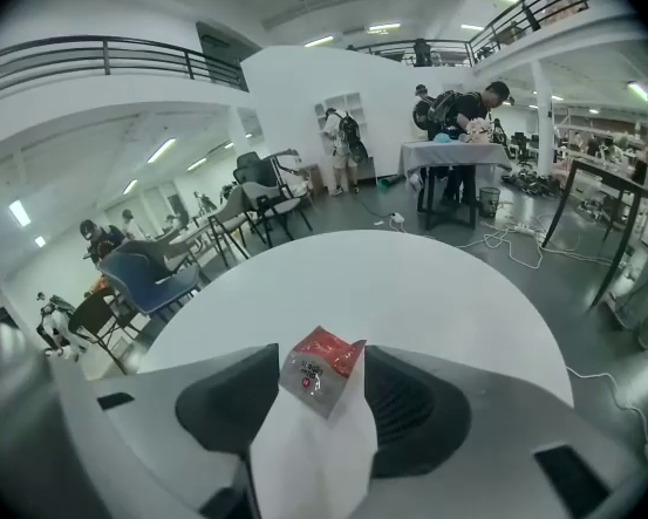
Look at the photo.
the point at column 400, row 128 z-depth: 3.01 meters
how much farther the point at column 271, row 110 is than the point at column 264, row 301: 2.97 meters
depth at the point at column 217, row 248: 2.68 meters
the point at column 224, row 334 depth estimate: 0.22 meters
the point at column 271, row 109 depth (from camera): 3.20 meters
